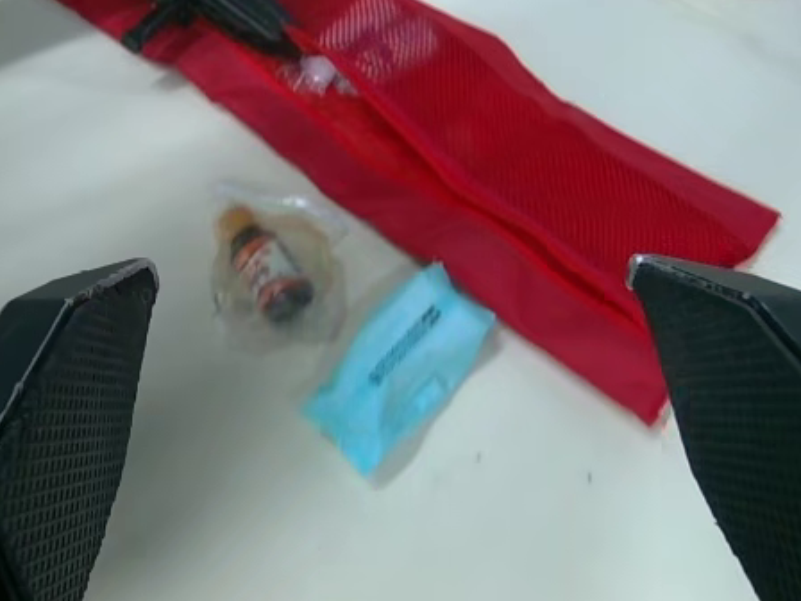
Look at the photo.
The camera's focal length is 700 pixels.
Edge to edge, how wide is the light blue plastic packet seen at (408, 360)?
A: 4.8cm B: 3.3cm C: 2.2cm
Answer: A
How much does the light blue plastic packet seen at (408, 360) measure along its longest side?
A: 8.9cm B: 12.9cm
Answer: A
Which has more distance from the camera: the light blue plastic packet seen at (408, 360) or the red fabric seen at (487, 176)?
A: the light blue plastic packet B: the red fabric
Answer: B
